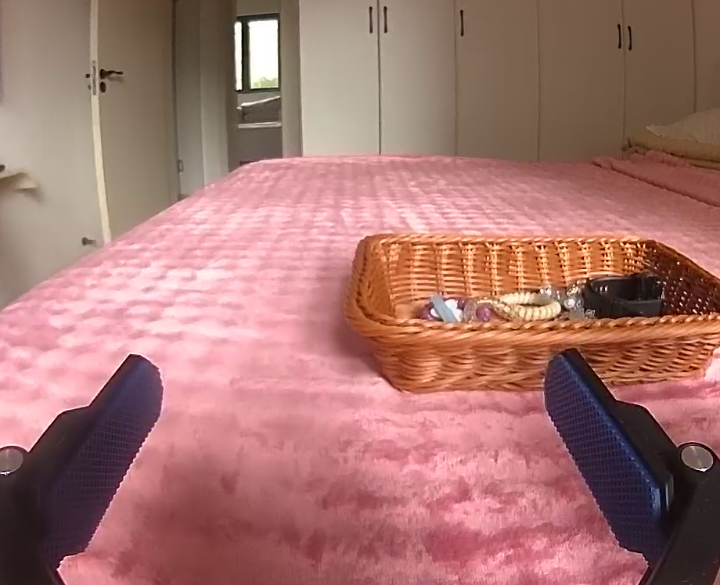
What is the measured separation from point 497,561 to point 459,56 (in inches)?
85.89

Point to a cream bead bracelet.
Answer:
(527,307)

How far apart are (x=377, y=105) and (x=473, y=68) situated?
0.484 m

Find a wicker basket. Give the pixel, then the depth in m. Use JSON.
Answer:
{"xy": [512, 357], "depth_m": 0.278}

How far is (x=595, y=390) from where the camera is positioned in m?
0.089

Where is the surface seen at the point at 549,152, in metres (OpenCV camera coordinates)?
(0.922, -0.655, 2.127)

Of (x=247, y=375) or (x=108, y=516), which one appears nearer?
(x=108, y=516)

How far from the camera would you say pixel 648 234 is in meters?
0.636

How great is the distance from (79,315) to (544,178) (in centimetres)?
104.5

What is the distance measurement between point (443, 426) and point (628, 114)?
238.7cm

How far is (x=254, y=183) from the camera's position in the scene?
104.4cm

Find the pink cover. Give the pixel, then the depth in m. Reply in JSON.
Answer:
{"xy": [316, 529], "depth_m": 0.200}

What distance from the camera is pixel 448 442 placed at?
26.0 centimetres

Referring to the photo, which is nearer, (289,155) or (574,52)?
(574,52)

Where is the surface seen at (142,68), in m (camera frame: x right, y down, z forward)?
(-1.229, -1.216, 2.279)

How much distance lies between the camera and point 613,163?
1296 millimetres

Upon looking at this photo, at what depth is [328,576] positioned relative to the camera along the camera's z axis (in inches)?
6.89

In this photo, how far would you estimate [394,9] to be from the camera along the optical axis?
189.0 cm

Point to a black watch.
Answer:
(625, 296)

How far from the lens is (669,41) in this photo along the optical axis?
186.8 cm

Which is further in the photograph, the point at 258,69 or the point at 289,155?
the point at 258,69
